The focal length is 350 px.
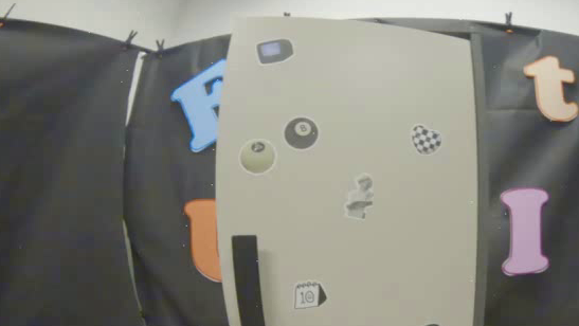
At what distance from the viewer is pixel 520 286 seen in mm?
893

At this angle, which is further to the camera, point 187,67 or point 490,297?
point 187,67

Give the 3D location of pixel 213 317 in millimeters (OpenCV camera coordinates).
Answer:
(-301, 589, 1098)

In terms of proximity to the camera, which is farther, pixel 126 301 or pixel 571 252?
pixel 126 301

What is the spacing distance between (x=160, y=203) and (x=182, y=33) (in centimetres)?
98.6

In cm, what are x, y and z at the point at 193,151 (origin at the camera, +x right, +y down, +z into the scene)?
(-35.8, -6.0, 126.0)

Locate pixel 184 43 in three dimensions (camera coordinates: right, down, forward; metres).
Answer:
(-0.493, -0.614, 1.414)

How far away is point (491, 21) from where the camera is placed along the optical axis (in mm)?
1123

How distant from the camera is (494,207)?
98.0 centimetres

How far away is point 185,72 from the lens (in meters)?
1.364

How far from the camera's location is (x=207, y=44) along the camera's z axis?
1.364 metres

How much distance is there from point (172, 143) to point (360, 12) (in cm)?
94.0

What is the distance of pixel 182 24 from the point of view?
5.311 ft

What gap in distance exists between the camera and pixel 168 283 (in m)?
1.159

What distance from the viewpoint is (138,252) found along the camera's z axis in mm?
1204

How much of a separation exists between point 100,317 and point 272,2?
1606 mm

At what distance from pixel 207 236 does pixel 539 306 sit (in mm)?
1195

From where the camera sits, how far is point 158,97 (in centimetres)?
136.5

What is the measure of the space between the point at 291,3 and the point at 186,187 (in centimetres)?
99.7

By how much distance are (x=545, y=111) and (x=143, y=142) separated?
149.4 cm
